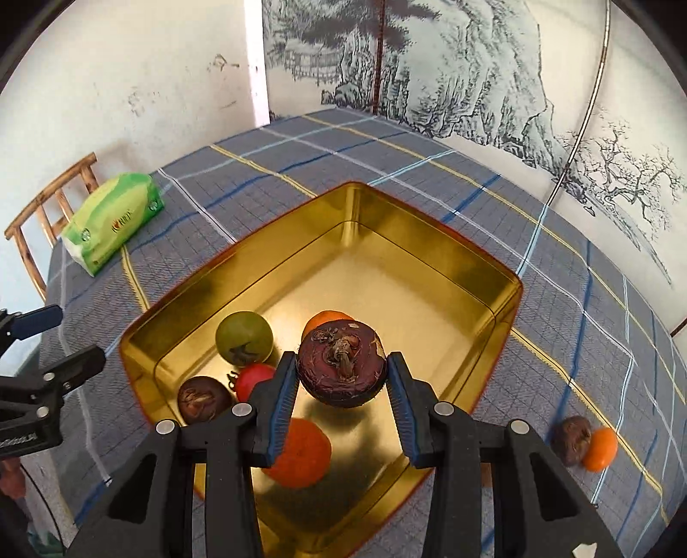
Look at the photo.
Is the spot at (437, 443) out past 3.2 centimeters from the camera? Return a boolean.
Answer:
True
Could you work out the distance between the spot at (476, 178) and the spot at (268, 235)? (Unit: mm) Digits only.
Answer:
351
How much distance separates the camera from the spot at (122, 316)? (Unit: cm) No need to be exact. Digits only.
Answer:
18
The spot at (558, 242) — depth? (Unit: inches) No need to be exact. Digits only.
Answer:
11
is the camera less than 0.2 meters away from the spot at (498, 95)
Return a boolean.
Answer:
False
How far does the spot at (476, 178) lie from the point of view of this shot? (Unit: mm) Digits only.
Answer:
360
